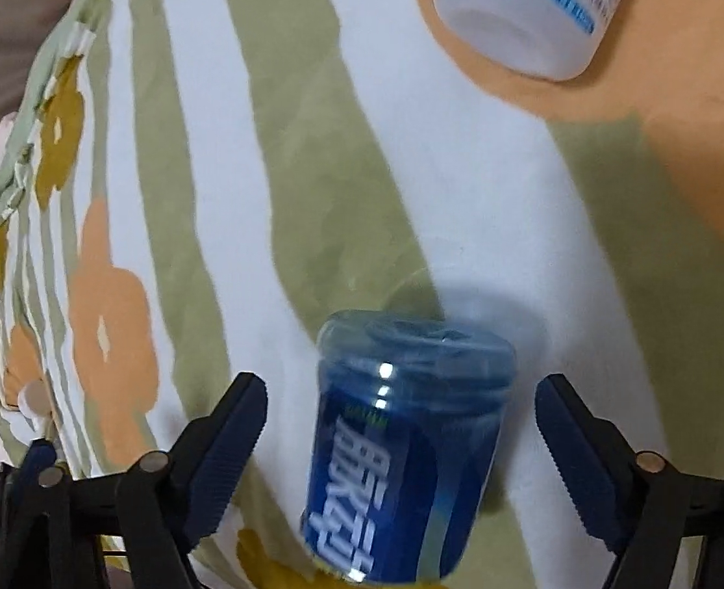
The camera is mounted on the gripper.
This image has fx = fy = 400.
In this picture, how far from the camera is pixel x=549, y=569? about 0.116 metres
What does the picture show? A blue container with white lettering sits between your gripper's dark fingers on a cloth with green and white stripes and flower shapes, with part of a whitish container at the top edge.
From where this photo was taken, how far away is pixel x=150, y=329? about 0.277 metres
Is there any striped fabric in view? Yes, there is.
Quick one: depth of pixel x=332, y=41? about 0.162 metres
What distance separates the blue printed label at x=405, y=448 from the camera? about 0.095 metres
